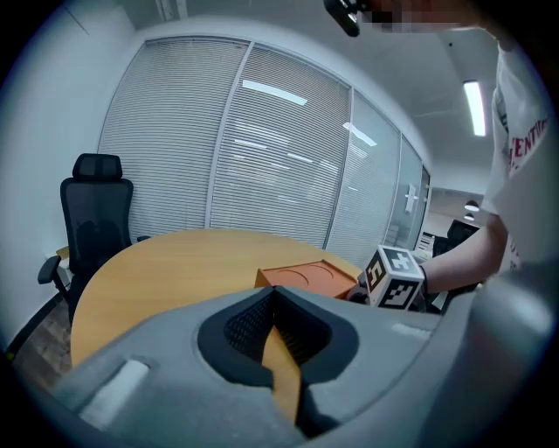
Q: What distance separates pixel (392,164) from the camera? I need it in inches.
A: 54.7 in
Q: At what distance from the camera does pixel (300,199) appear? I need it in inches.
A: 43.1 in
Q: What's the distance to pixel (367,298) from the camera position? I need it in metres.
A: 0.205 m
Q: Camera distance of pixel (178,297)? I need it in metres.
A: 0.237 m
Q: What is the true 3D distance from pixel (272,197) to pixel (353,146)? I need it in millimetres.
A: 1003 mm
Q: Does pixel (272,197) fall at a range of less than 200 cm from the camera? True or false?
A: true
